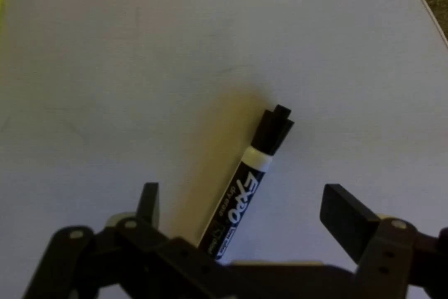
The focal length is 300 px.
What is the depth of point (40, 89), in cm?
18.3
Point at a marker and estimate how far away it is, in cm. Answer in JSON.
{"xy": [275, 125], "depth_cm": 17.7}
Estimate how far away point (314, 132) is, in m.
0.19
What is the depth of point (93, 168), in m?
0.20
